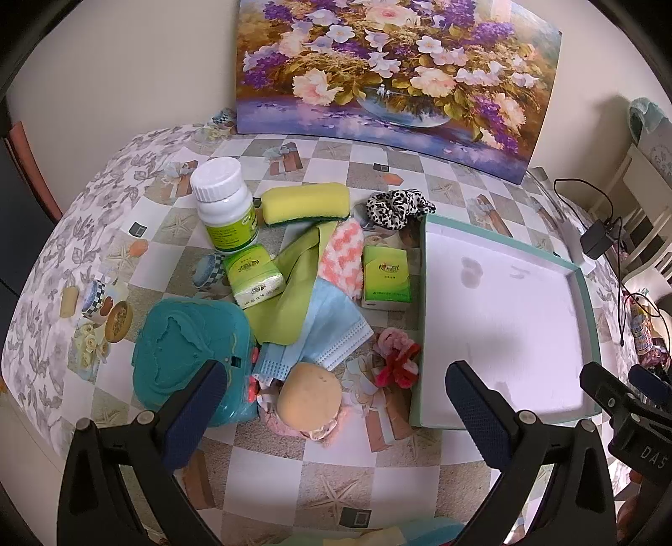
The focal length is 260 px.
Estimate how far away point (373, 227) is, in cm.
30.8
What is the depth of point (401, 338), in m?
0.21
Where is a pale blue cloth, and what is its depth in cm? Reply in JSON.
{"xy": [334, 329], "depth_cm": 20.4}
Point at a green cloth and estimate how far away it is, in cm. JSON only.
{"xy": [276, 319], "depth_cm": 18.5}
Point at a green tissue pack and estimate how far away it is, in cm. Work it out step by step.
Position in the image: (255, 279)
Endpoints: (230, 285), (275, 265)
Size in the image = √((275 − 230)² + (285 − 265)²) = 49 px
Real size ≈ 4.5 cm
Depth = focal length × real size / size in the image = 260 × 4.5 / 49 = 23.9 cm
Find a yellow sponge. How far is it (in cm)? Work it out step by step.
Position in the image: (313, 201)
Endpoints: (261, 207), (349, 199)
Size in the image = √((349 − 261)² + (207 − 199)²) = 88 px
Real size ≈ 9.3 cm
Depth = focal length × real size / size in the image = 260 × 9.3 / 88 = 27.5 cm
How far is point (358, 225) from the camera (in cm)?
26.0
